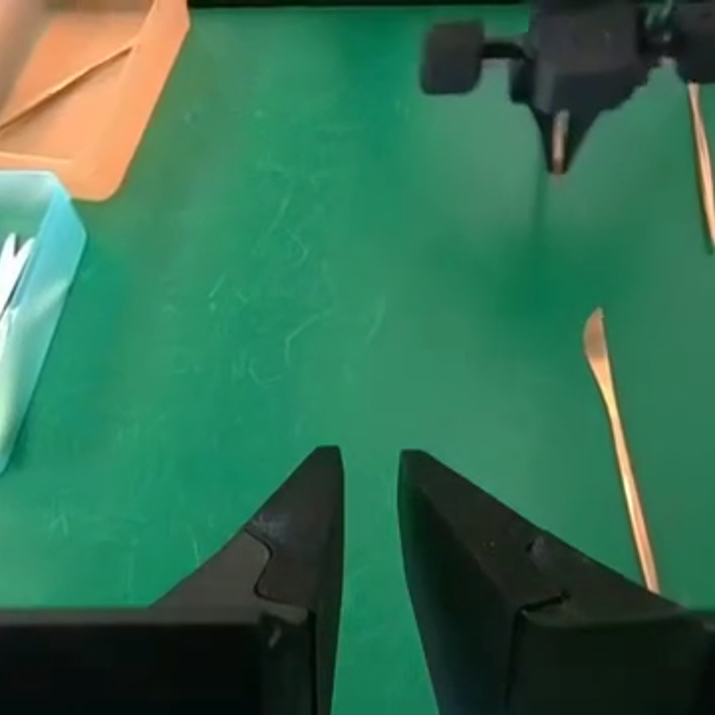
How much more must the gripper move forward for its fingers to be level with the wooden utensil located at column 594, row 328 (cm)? around 34.6 cm
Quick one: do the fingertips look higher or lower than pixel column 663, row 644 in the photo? higher
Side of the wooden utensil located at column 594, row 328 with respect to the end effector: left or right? right
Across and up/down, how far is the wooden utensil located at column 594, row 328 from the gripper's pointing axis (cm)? 19.2 cm right and 7.8 cm down
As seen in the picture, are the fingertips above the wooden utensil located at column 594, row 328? no
